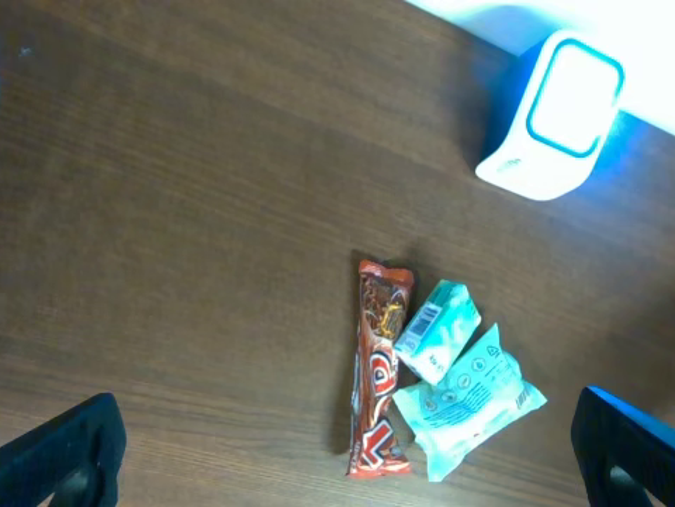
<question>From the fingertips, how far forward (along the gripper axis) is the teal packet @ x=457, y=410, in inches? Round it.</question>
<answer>Approx. 8 inches</answer>
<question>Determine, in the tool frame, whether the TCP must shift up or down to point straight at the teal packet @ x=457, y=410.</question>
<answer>Down</answer>
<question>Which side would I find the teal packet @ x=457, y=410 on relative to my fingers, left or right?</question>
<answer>Right</answer>
